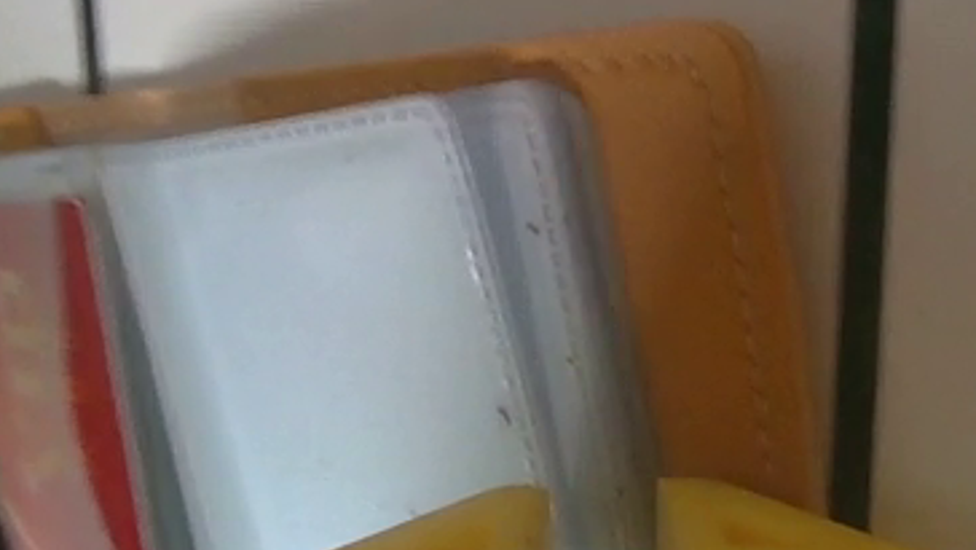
Moving the card holder at [703, 218] horizontally to reach the red card at [60, 379]: right or left?
left
Moving the red card at [60, 379] toward the card holder at [703, 218]: up or down, as seen in the picture?
up
Would a 3 in advance along the gripper axis move the fingertips beyond the level of the red card at [60, 379]?
yes
